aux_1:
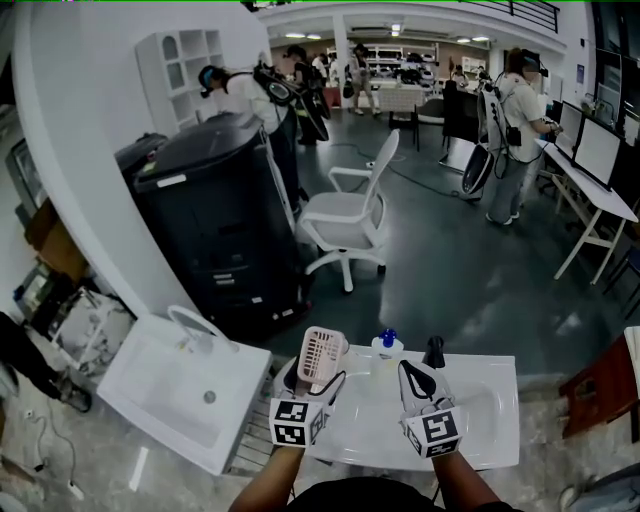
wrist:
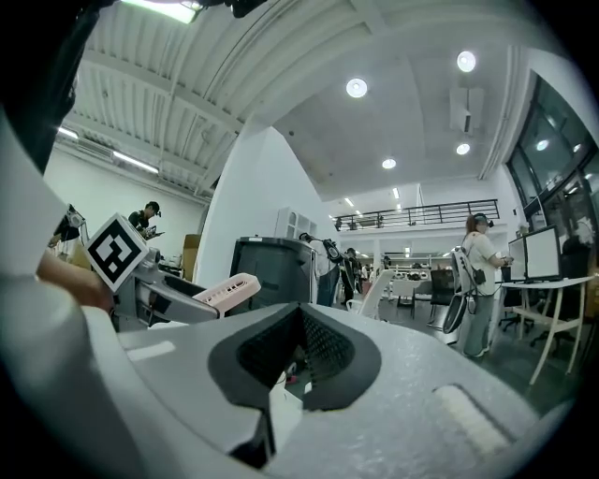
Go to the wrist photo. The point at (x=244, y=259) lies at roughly 1.0 meters from the camera.
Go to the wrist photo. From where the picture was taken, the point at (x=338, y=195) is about 7.2 meters away.
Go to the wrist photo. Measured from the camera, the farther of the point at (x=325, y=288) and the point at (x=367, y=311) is the point at (x=325, y=288).
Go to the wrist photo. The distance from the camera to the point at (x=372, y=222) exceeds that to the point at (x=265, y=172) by 3.4 meters.
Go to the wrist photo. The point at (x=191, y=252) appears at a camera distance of 1.7 meters.
